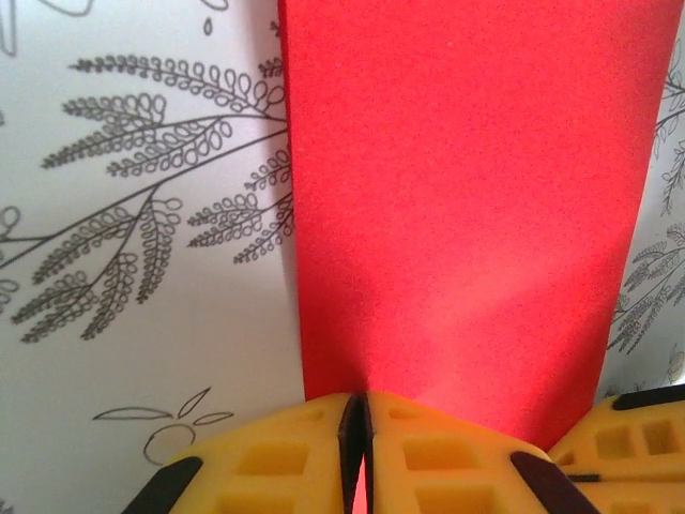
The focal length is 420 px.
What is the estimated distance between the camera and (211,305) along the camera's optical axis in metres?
0.072

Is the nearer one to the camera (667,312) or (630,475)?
(630,475)

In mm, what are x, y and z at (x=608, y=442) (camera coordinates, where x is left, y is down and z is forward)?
(-81, 57, 127)

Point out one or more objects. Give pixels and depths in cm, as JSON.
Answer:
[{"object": "paper", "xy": [460, 193], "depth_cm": 9.0}, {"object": "desk", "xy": [140, 322], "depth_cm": 6.7}]

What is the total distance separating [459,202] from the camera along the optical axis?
0.090m

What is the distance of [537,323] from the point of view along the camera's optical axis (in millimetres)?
114

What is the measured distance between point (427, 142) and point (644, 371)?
0.134 metres

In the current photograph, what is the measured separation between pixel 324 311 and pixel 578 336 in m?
0.086

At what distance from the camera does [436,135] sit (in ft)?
0.272

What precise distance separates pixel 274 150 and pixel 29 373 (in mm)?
51

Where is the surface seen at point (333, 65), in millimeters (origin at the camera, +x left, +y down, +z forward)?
(2, -32, 69)

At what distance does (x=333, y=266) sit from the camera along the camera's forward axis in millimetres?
80

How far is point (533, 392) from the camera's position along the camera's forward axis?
0.397 ft

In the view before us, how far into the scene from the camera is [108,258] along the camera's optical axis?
0.206 feet

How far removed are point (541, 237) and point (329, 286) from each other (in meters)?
0.060

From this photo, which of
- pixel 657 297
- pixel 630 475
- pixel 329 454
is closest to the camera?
pixel 329 454

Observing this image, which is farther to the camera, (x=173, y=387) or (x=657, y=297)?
(x=657, y=297)

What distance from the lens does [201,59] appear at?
0.204ft
